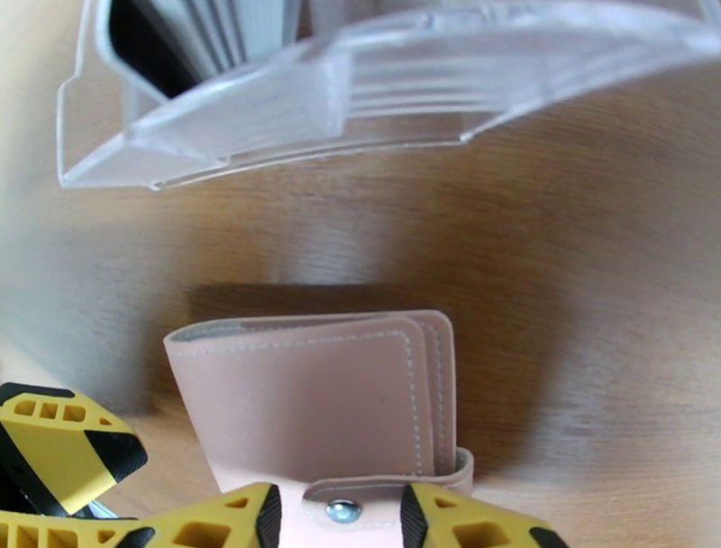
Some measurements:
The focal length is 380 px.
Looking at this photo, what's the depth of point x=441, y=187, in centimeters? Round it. 8 cm
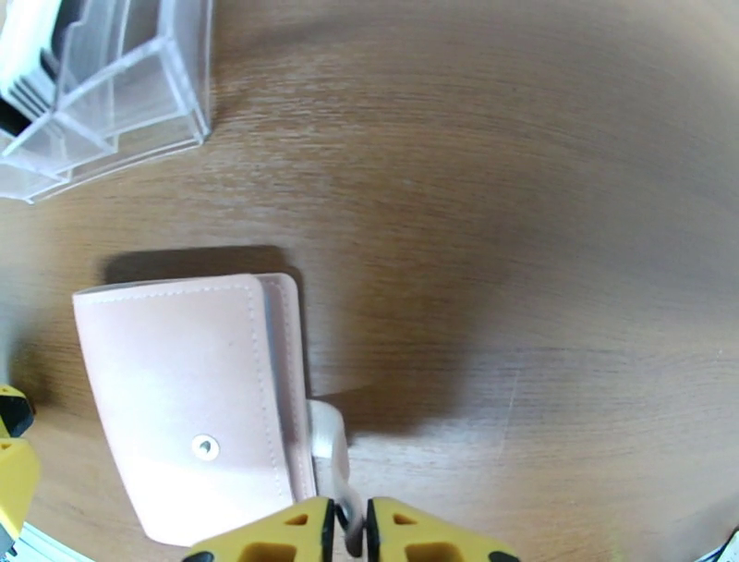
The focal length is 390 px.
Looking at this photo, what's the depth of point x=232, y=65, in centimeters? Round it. 10 cm
